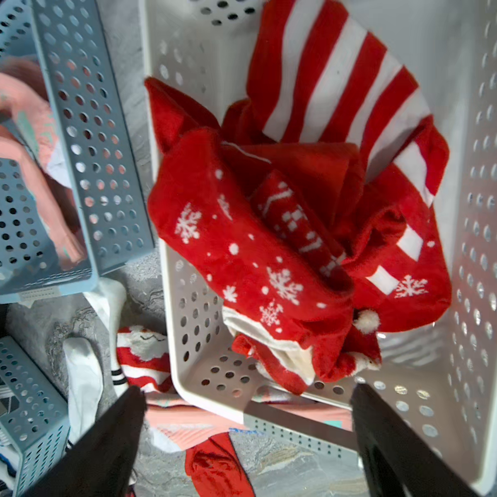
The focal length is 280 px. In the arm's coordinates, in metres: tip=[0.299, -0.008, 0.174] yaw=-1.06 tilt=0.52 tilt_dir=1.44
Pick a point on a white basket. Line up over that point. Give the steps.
White basket: pixel (479, 50)
Where the gripper would land: (298, 329)
Offset right in the image ≈ 0.083 m
Offset up in the image ≈ 0.145 m
Image right, in the arm's axes = (cos(yaw), sin(yaw)) = (cos(-1.06), sin(-1.06)) = (0.489, -0.872)
Image up, in the arm's axes = (-sin(yaw), cos(yaw)) = (0.872, 0.489)
Move = offset right × image right + offset up × image up = 0.083 × (0.489, -0.872) + 0.145 × (0.872, 0.489) = (0.167, -0.001) m
Target = tip + move = (0.299, -0.008) + (0.167, -0.001) = (0.466, -0.009) m
Length of the move = √(0.167² + (-0.001)²) = 0.167 m
Already lined up (within 0.02 m)? 0.167 ≥ 0.02, so no
